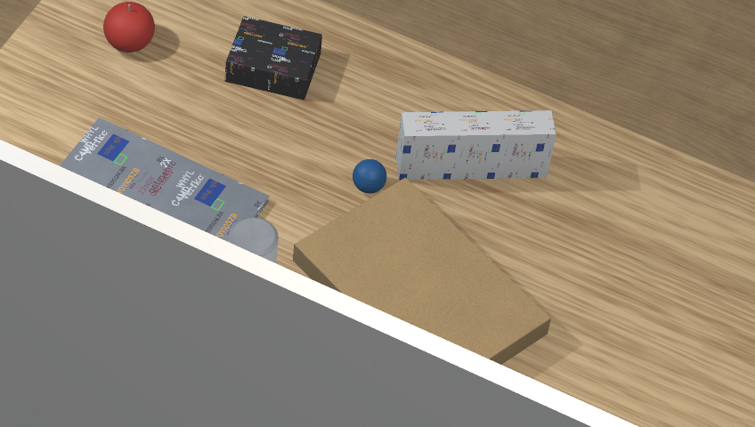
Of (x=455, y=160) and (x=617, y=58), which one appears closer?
(x=455, y=160)

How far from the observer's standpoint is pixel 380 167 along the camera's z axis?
2811 millimetres

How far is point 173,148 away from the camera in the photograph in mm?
2852

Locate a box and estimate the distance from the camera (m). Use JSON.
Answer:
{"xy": [474, 144], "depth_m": 2.809}

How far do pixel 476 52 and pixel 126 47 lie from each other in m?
1.241

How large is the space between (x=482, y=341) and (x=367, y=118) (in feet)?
1.190

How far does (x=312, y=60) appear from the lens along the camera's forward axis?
9.535 ft

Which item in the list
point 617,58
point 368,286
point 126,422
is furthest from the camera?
point 617,58

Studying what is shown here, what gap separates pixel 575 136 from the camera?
2.913 metres

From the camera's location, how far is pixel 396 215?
2.776m

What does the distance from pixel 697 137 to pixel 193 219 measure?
1414 mm

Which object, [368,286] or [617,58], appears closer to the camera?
[368,286]

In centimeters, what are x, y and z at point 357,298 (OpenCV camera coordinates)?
(-2.2, 9.4, 269.8)

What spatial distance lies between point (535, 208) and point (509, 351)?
0.728ft

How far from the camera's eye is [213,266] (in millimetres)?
2169

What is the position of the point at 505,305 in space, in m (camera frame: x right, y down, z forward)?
(0.141, 0.102, 2.709)

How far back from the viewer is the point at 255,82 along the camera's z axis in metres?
2.909

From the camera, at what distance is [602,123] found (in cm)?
293.0
